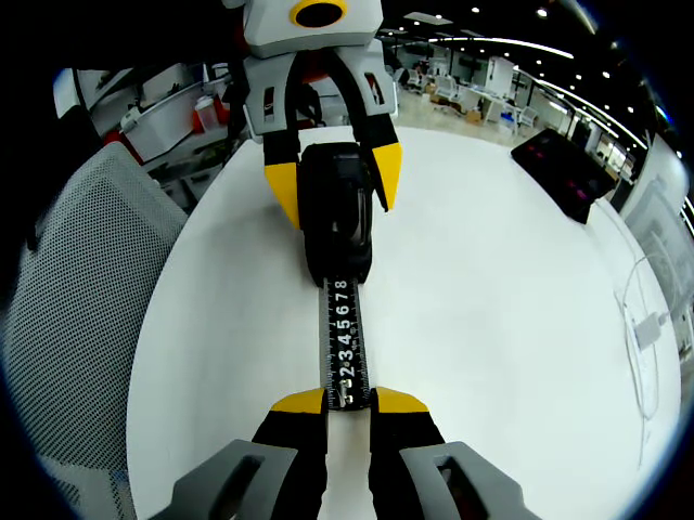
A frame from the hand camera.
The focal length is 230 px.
Operator: Depth order question: does the spot at pixel [291, 181] come after the spot at pixel [420, 224] going away from the camera?
Robot: No.
Operator: Let me know how far beyond the spot at pixel [459, 412] the spot at pixel [445, 94] sits along the viewing direction. Measure in centimeters.
Robot: 247.6 cm.
Operator: the spot at pixel [493, 115] or the spot at pixel [518, 390] nearer to camera
Robot: The spot at pixel [518, 390].
Operator: what is distance between the spot at pixel [493, 115] and the spot at pixel [291, 181]
Measure in centimeters.
Robot: 424.2 cm.
